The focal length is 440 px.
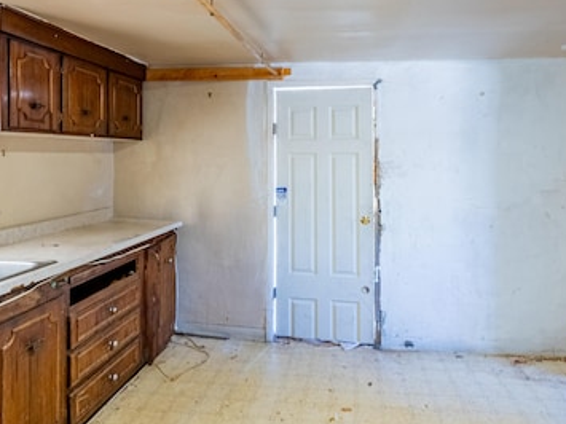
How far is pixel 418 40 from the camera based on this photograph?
2.63 m

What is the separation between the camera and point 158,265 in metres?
3.27

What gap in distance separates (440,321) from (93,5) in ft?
10.1

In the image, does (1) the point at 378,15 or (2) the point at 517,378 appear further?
(2) the point at 517,378

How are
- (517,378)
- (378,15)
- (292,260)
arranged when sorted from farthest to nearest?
(292,260) → (517,378) → (378,15)

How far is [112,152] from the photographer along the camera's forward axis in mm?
3734

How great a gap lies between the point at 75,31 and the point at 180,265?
1944mm

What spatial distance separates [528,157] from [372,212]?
4.03 feet

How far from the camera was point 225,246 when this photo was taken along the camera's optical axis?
362 cm

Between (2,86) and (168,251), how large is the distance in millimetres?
1617

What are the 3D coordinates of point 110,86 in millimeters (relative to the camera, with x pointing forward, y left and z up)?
(3106, 1219, 904)

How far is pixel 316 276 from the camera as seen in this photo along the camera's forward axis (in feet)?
11.6

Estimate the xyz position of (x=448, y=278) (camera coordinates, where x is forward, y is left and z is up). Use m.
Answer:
(3.33, -1.27, -0.49)

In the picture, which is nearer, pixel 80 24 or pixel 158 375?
pixel 80 24

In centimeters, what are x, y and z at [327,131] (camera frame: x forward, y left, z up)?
(337, -36, 64)

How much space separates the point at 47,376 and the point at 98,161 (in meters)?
1.86

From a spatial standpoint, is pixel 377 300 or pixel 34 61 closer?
pixel 34 61

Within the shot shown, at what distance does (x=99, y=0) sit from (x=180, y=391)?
89.9 inches

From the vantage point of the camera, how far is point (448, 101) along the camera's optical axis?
317cm

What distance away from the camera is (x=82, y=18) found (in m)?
2.29

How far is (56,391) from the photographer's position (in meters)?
2.25

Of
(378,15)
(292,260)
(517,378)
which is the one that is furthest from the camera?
(292,260)

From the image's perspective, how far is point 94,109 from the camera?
2941 millimetres
